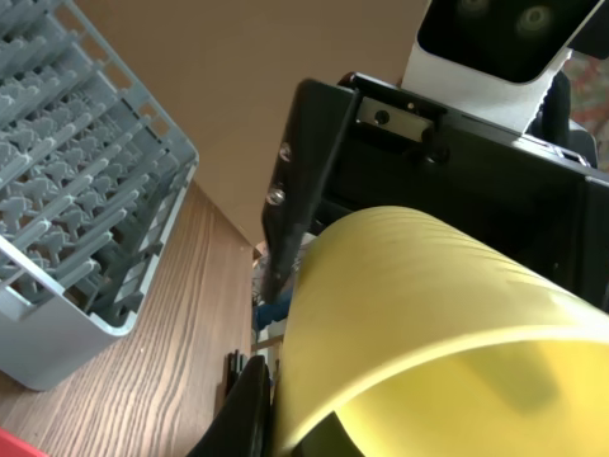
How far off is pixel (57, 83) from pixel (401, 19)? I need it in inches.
25.5 inches
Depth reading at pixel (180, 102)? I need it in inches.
33.3 inches
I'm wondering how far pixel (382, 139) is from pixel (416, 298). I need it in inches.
4.3 inches
